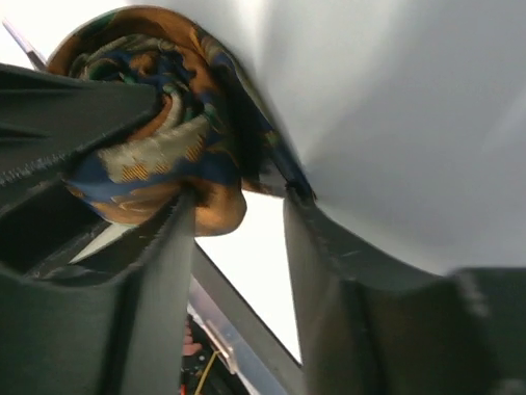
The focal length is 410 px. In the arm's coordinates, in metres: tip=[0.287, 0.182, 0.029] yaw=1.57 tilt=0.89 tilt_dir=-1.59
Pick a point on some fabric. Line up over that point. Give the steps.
Fabric: pixel (210, 137)
Spot straight below the gripper: (237, 186)
Gap right in the image ≈ -0.009 m
Gap up in the image ≈ 0.023 m
Image right, in the arm's axes = (cos(yaw), sin(yaw)) = (cos(1.57), sin(1.57)) = (0.001, 1.000)
Image up, in the arm's axes = (-sin(yaw), cos(yaw)) = (-1.000, 0.001)
Move = gap right × image right + gap up × image up = -0.009 × (0.001, 1.000) + 0.023 × (-1.000, 0.001) = (-0.023, -0.009) m
New position = tip + move = (0.287, 0.182) + (-0.023, -0.009) = (0.264, 0.173) m
Length of the move = √((-0.023)² + (-0.009)²) = 0.025 m
Lined up before moving (within 0.02 m)? 0.025 ≥ 0.02, so no
